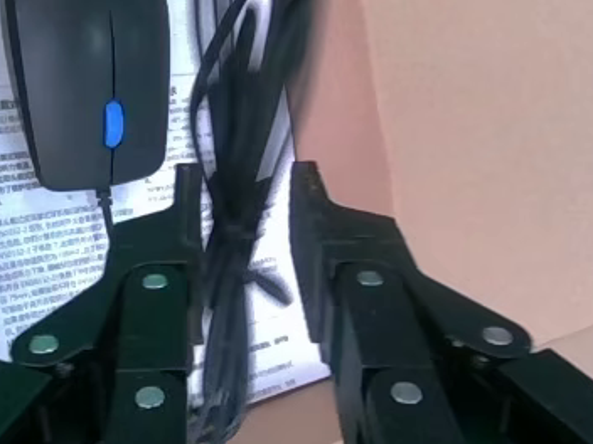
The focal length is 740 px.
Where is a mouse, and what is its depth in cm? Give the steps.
Location: (83, 46)
Edge pixels: (7, 49), (168, 38)
Apparent span = √((168 − 7)² + (49 − 38)²) = 161 px
True span ≈ 5.5 cm
Depth = focal length × true span / apparent span = 740 × 5.5 / 161 = 25.3 cm
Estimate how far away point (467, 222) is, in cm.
32.1
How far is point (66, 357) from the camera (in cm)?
9.5
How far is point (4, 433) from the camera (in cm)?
8.2
